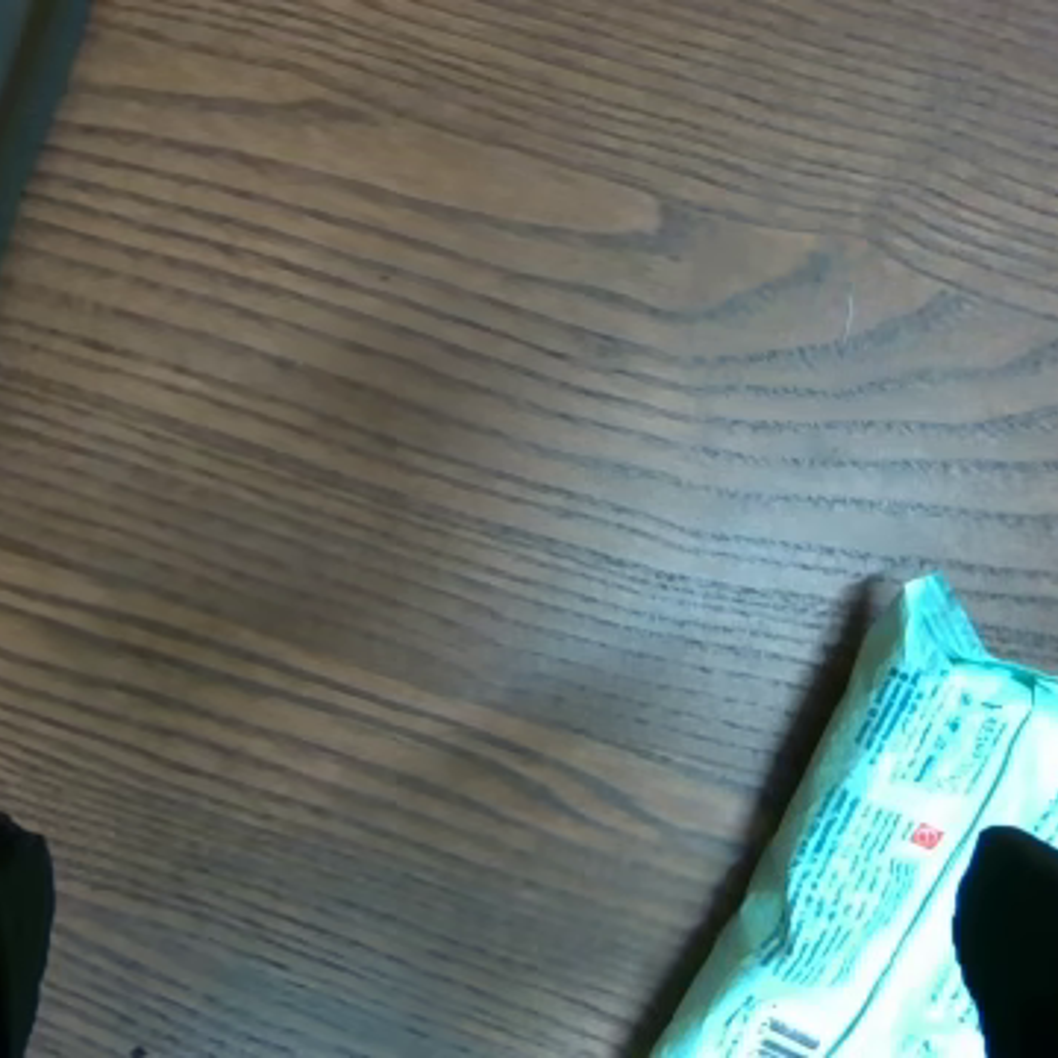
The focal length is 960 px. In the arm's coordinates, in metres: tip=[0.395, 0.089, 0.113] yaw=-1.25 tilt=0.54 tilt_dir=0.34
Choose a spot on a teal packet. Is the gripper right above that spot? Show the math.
Teal packet: pixel (971, 747)
Going straight down, the gripper lands at: (496, 726)
Offset right in the image ≈ 0.091 m
Offset up in the image ≈ 0.000 m
Image right, in the arm's axes = (cos(yaw), sin(yaw)) = (cos(-1.25), sin(-1.25)) = (0.315, -0.949)
Image up, in the arm's axes = (-sin(yaw), cos(yaw)) = (0.949, 0.315)
Move = offset right × image right + offset up × image up = 0.091 × (0.315, -0.949) + 0.000 × (0.949, 0.315) = (0.029, -0.086) m
Target = tip + move = (0.395, 0.089) + (0.029, -0.086) = (0.424, 0.003) m
Length of the move = √(0.029² + (-0.086)²) = 0.091 m
Lined up (within 0.02 m)? 0.091 ≥ 0.02, so no
